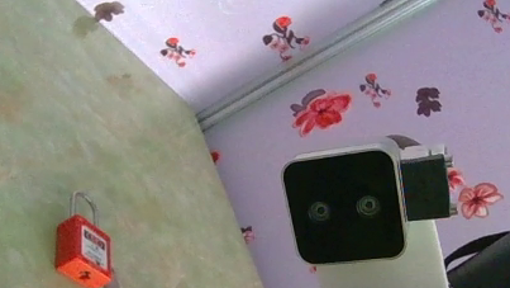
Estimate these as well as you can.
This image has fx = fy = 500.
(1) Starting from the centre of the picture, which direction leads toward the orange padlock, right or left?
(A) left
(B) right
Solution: (A)
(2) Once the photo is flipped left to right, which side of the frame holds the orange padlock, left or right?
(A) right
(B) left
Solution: (A)
